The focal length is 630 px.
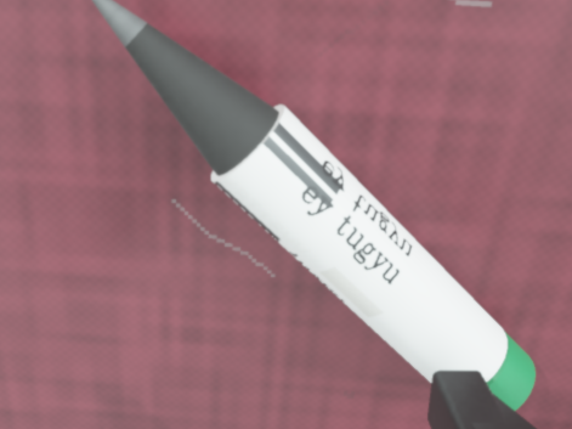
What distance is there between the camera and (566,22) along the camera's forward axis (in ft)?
0.33

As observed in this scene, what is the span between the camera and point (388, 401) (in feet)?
0.45

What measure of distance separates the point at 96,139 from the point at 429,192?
0.06m

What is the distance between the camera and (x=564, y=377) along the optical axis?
0.440ft

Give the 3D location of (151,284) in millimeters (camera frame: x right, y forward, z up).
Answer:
(-27, 125, -14)

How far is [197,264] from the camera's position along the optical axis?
122 mm

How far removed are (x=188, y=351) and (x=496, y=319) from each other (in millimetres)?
63

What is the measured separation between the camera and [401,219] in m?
0.12

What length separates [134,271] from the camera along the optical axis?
12.3cm

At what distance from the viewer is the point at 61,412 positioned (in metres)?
0.14

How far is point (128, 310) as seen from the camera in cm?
12.8

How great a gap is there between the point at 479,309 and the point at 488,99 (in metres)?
0.04

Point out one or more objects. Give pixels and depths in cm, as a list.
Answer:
- marker (324,215): 9.8 cm

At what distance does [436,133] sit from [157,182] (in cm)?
5.0

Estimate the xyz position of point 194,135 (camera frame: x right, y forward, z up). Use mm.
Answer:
(-14, 96, 12)
